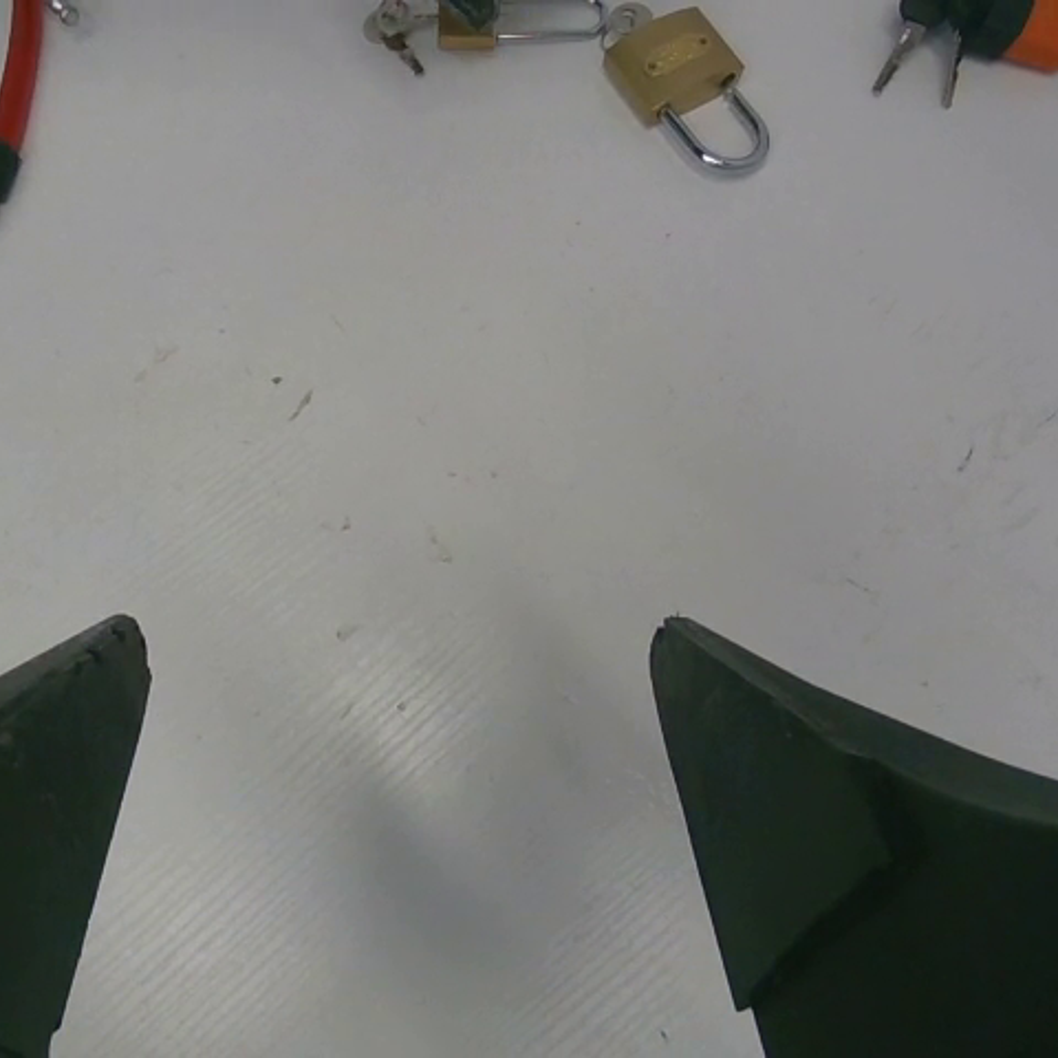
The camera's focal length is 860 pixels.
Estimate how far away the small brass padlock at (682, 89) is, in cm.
37.6
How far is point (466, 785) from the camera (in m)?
0.314
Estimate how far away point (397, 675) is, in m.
0.328
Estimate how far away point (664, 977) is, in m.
0.292
